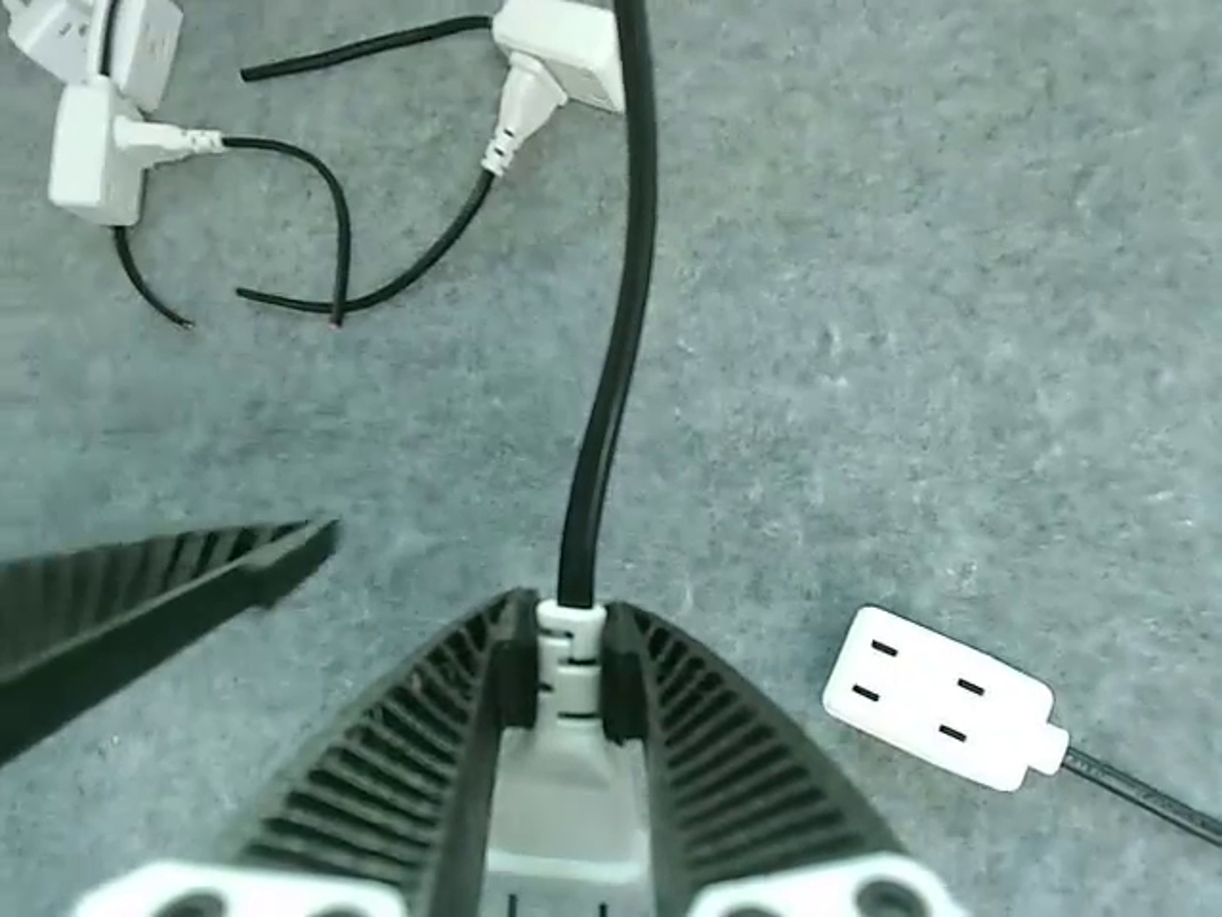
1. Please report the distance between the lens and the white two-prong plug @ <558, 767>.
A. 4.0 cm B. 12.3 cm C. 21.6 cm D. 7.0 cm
B. 12.3 cm
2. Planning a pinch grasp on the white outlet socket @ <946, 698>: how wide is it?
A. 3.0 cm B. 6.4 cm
A. 3.0 cm
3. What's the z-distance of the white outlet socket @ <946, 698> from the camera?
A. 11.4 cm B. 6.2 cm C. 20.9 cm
C. 20.9 cm
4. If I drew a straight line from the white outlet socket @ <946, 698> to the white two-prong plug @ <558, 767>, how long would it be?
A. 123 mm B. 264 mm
A. 123 mm
